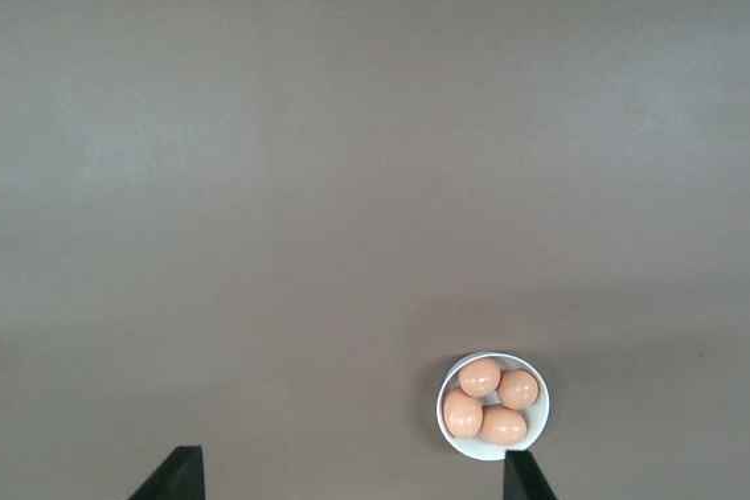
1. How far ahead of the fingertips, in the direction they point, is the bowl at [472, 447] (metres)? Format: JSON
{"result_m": 0.360}
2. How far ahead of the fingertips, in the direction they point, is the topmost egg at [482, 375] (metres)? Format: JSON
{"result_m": 0.353}
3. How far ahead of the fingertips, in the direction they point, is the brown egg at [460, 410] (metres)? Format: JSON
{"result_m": 0.357}
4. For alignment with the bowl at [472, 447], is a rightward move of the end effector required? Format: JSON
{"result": true}
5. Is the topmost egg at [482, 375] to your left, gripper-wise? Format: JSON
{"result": false}
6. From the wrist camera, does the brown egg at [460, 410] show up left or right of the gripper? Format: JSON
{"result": "right"}
